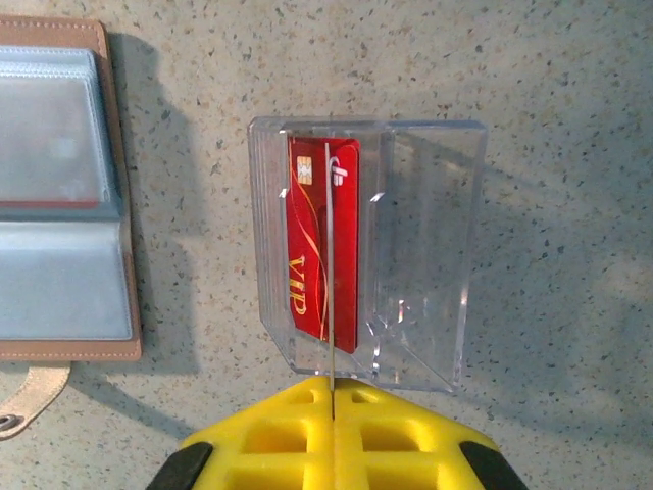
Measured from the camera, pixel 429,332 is 22.0 cm away.
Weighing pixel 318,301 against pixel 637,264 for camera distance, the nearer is pixel 318,301.
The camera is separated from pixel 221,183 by 19.0 cm.
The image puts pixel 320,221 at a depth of 15.9 cm.
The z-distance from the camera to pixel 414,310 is 21.5 cm.
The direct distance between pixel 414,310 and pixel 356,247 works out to 7.9 cm.
